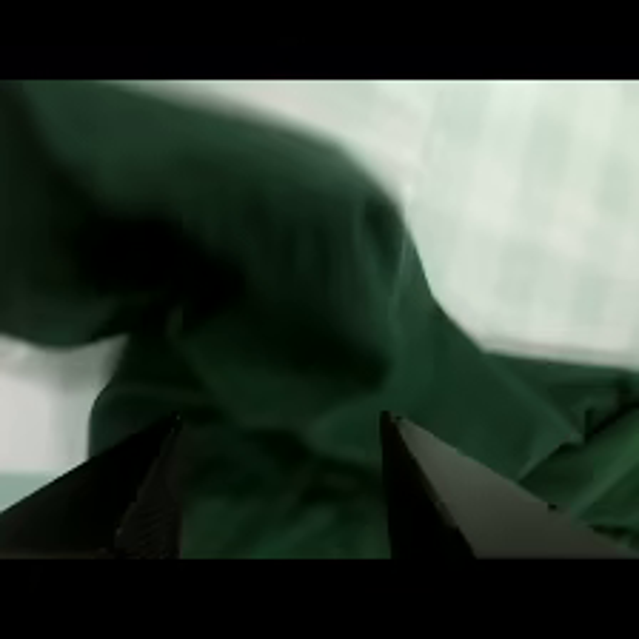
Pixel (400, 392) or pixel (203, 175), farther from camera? Pixel (400, 392)
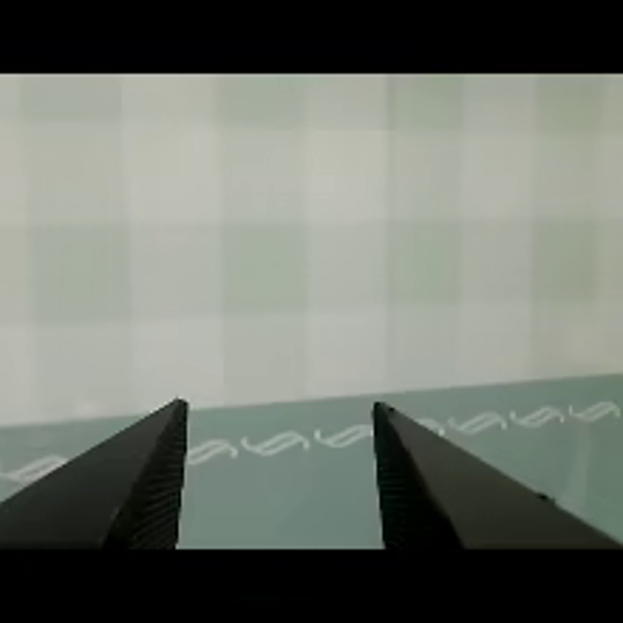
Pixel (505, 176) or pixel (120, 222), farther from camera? Pixel (505, 176)
